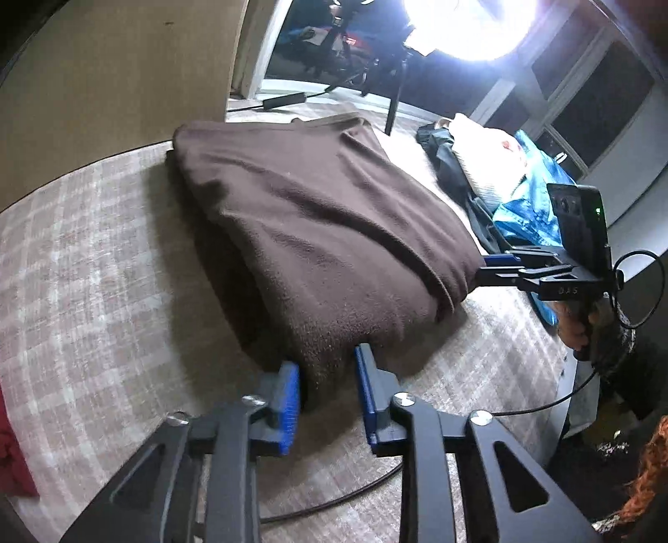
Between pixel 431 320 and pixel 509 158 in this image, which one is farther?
pixel 509 158

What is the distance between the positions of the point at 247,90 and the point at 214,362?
38.2 centimetres

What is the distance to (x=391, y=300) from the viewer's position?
5.60 inches

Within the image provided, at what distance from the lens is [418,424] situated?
2.49 inches

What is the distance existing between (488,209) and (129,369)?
462 millimetres

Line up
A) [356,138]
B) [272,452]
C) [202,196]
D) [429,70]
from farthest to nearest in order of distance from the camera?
[429,70] → [356,138] → [202,196] → [272,452]

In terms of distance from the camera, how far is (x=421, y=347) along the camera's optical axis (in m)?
0.202

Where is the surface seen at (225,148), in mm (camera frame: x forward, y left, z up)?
(184, 90, 114)

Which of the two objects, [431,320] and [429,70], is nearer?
[431,320]

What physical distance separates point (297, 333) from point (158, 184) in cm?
19.7

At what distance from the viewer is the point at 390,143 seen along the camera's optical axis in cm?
38.7

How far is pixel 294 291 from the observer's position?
119 mm

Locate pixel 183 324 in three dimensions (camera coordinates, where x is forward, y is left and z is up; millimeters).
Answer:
(144, 95, -27)

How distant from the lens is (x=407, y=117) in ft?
1.724

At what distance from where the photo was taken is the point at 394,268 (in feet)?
0.514

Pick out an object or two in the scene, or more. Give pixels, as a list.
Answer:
- checked rug [84,293]

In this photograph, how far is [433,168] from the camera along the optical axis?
0.401m

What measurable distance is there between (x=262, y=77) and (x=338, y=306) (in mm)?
399
